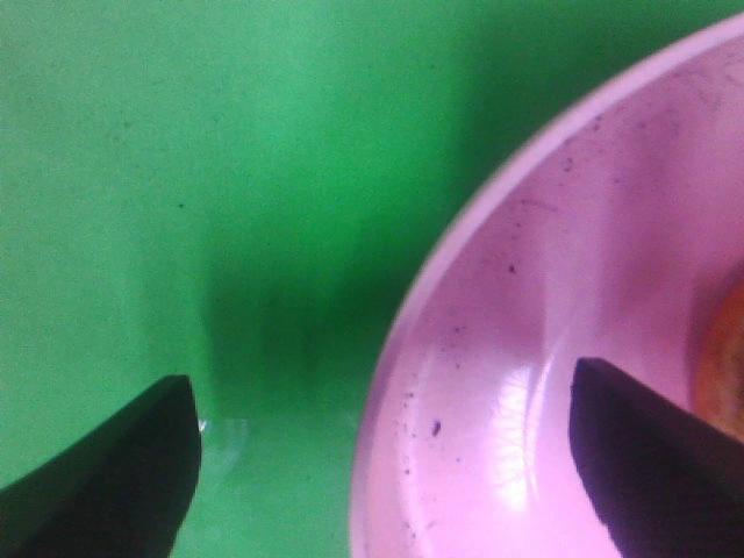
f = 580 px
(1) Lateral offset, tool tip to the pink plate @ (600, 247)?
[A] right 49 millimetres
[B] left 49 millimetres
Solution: A
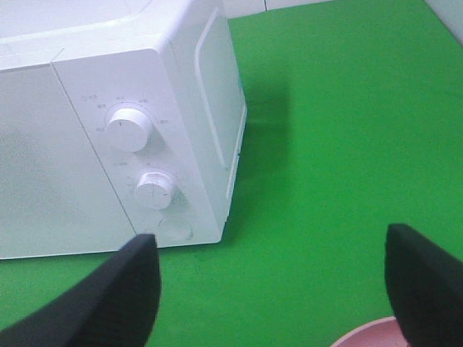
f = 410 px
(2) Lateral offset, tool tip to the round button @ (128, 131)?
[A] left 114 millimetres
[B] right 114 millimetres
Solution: A
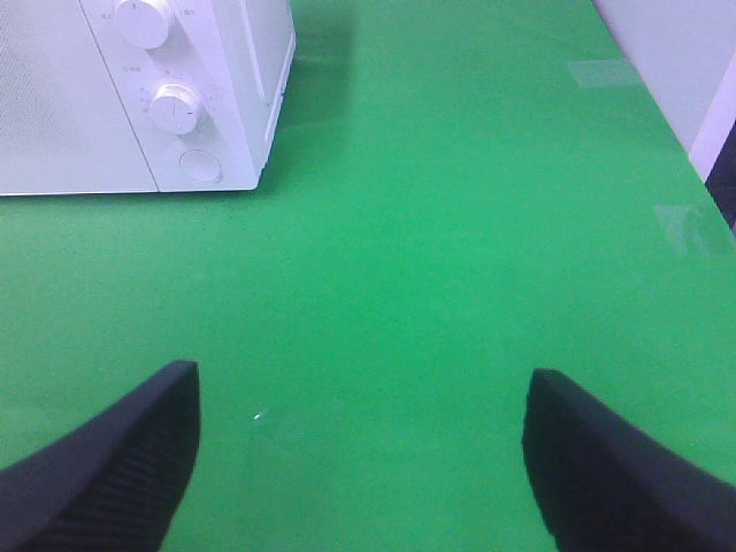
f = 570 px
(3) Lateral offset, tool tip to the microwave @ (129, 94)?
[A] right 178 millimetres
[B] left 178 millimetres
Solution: B
